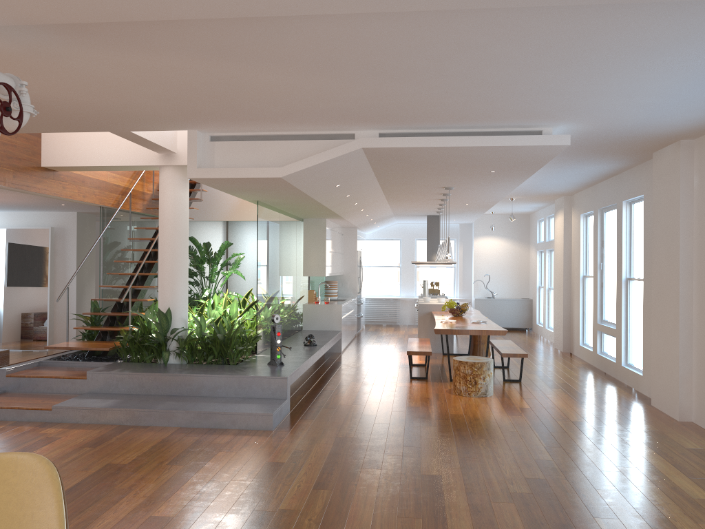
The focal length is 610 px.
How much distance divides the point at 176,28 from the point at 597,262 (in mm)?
7440

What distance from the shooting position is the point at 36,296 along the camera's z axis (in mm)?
10283

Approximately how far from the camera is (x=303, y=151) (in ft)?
18.5

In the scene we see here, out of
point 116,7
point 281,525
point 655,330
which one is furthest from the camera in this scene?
point 655,330

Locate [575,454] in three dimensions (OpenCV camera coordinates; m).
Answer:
(1.76, 1.50, 4.81)

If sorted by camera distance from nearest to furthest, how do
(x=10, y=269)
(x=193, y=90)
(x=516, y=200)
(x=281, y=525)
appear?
1. (x=281, y=525)
2. (x=193, y=90)
3. (x=10, y=269)
4. (x=516, y=200)

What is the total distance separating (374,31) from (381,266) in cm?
1231

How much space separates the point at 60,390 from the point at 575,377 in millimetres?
6304

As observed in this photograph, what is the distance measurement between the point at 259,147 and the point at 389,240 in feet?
32.7

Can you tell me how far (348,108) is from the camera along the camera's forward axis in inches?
189

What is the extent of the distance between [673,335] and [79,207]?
838 centimetres

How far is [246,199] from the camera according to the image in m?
7.41

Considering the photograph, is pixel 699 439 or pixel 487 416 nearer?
pixel 699 439

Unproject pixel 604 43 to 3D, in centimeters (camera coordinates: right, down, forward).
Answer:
(139, -122, 336)

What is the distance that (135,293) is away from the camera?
8.12m

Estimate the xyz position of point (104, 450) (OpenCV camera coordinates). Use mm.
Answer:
(-1956, 1468, 4812)

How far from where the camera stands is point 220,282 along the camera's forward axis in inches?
443

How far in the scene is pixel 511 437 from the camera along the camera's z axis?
17.3 ft

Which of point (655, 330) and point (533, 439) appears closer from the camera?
point (533, 439)

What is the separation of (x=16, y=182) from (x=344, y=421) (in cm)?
431

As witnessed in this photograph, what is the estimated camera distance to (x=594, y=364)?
9104 millimetres

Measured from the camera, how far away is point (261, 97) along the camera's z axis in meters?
4.49

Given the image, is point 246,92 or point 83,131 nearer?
point 246,92
